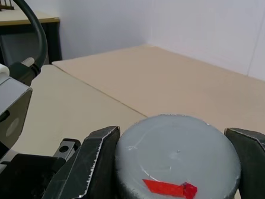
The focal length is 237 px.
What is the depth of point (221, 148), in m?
0.086
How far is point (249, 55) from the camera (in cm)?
65.4
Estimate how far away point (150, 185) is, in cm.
7.3
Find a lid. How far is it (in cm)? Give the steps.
Position in the image: (176, 163)
Edge pixels: (115, 164), (237, 188)
Size in the image = sqrt((237 - 115)^2 + (188 - 164)^2) = 124 px
True size ≈ 4.1 cm
Distance = focal length * true size / size in the image = 237 * 4.1 / 124 = 7.8 cm
